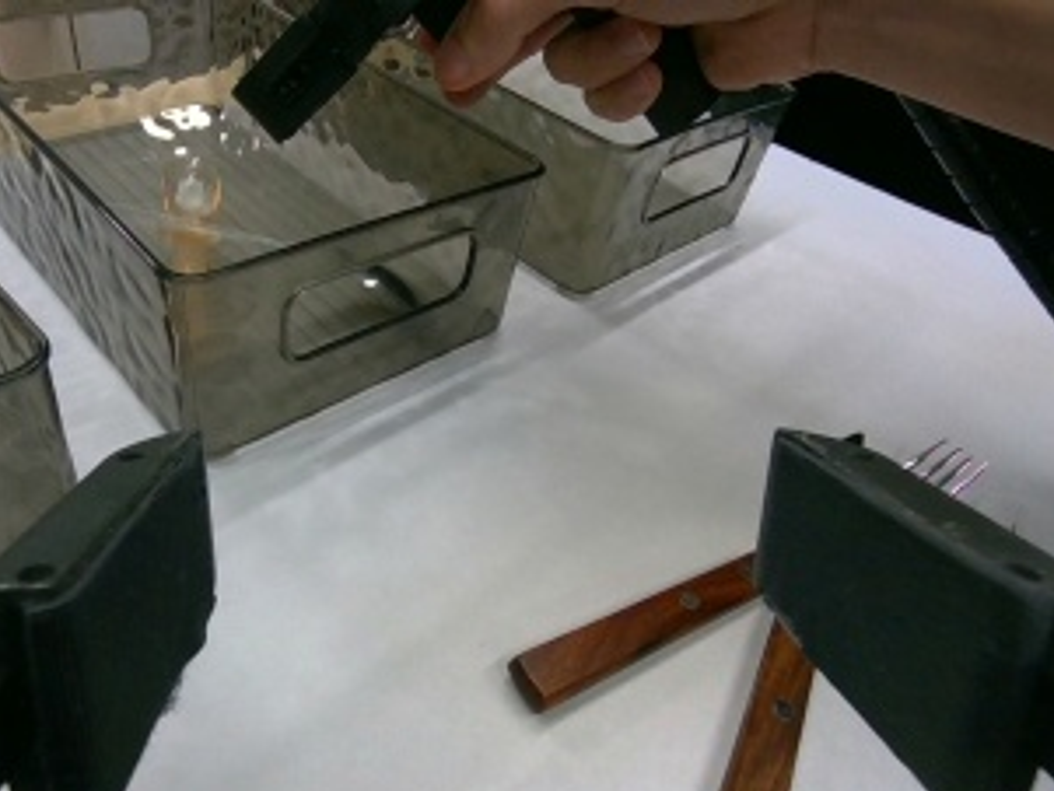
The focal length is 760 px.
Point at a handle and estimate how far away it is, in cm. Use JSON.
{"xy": [765, 750], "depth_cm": 20.1}
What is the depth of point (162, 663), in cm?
8.1
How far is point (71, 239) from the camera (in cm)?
26.3
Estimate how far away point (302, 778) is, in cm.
19.1
